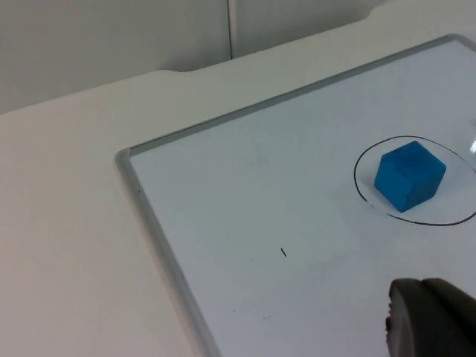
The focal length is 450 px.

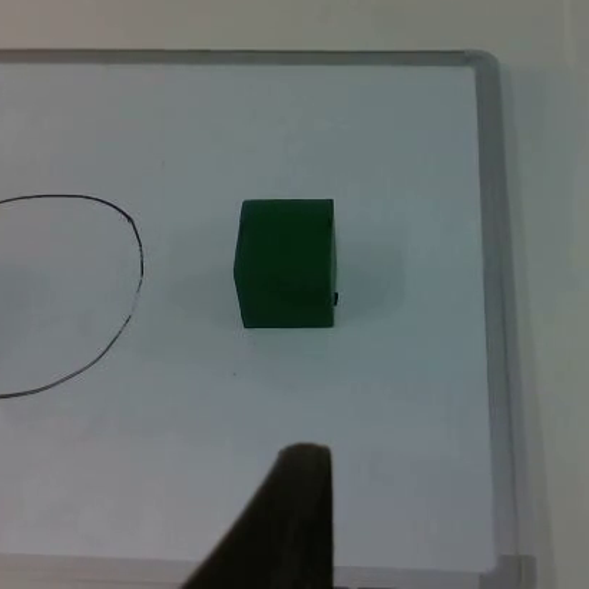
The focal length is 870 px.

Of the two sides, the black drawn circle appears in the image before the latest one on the right.
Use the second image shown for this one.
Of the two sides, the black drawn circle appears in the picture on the left.
